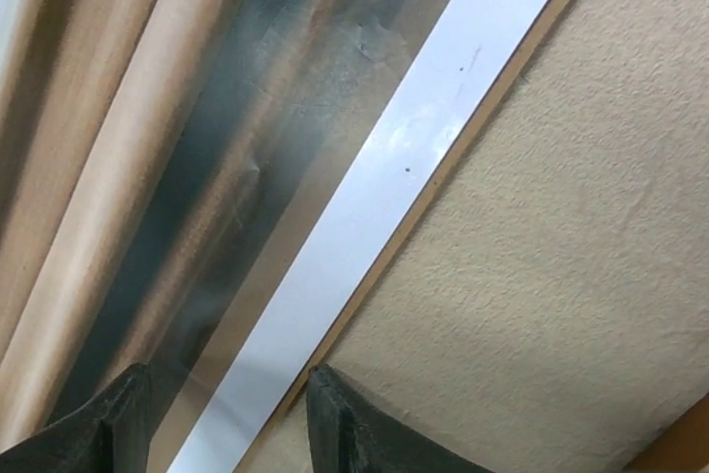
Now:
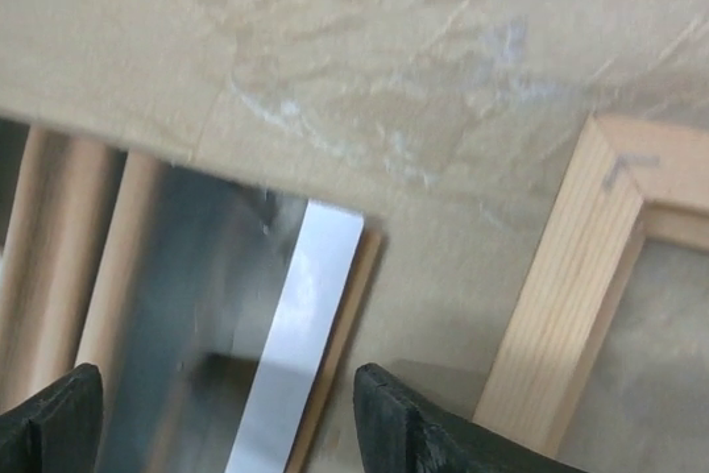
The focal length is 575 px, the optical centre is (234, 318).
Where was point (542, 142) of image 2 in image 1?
out of view
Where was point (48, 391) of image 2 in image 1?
on the gripper
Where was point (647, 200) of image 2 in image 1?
out of view
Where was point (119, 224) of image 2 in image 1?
out of view
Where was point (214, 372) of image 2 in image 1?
moved
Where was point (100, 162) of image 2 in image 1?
out of view
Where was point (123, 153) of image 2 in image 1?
out of view
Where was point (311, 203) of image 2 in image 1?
out of view
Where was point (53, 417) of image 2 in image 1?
on the gripper
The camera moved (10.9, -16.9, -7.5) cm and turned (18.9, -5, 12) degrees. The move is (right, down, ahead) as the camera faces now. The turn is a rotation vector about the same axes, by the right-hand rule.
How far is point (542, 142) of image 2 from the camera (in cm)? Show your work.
Same point in image 1: out of view, so can't triangulate
Estimated depth ≈ 13.6 cm
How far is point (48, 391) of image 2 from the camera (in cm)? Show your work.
Same point in image 1: it moves with the camera, so can't triangulate
Estimated depth ≈ 12.1 cm
